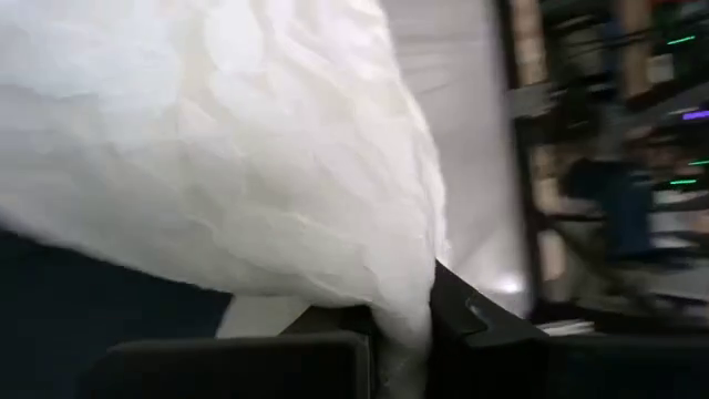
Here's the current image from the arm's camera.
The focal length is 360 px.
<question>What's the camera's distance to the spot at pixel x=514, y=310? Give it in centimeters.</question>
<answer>72.7cm</answer>
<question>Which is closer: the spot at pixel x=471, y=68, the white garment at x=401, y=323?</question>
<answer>the white garment at x=401, y=323</answer>
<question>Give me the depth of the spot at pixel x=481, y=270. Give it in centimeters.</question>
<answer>63.4cm</answer>
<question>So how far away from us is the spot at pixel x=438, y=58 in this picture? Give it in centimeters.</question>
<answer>53.5cm</answer>
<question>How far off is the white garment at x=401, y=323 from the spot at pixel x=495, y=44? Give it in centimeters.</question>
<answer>72.2cm</answer>
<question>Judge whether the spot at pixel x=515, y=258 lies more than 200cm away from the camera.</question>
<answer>no</answer>
